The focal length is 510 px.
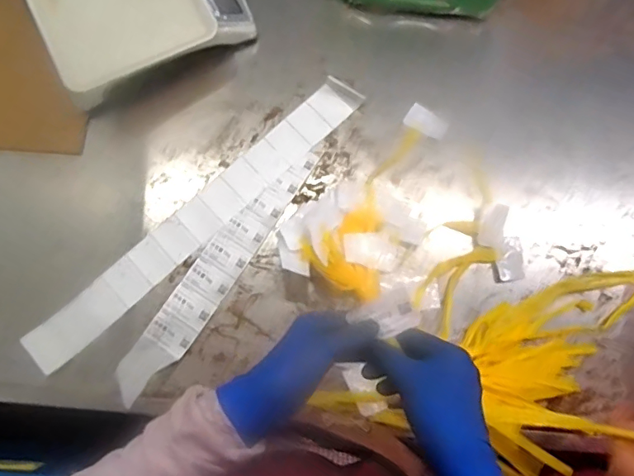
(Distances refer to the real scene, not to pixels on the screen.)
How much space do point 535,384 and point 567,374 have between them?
49 millimetres

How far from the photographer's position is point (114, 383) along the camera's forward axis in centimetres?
63.5

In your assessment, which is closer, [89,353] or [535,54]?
[89,353]

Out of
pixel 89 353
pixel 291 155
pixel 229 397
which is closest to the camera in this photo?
pixel 229 397

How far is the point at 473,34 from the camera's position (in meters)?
0.767

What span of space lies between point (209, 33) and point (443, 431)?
1.806 ft

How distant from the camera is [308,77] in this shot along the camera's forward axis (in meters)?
0.745

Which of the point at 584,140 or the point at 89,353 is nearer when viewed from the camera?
the point at 89,353

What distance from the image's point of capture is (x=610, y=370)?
665mm

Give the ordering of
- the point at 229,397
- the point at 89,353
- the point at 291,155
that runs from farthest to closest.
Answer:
the point at 291,155, the point at 89,353, the point at 229,397

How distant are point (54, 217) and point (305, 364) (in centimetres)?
45.6

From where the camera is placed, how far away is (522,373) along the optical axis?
0.641 metres

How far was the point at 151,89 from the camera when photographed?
745 mm

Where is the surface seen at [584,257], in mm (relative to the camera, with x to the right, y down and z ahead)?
(358, 24, 695)

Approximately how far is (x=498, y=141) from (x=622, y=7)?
28.9 cm

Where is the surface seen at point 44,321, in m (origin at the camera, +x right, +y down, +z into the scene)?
(-0.352, 0.106, 0.656)

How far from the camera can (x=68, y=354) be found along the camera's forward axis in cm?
64.9

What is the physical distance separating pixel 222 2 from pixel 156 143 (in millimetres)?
229

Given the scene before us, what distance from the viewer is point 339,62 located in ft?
2.473

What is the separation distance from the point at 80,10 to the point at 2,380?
493 mm

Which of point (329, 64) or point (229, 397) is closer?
point (229, 397)

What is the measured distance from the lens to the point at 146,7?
673 millimetres

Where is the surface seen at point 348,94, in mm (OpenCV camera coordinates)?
(45, -210, 734)
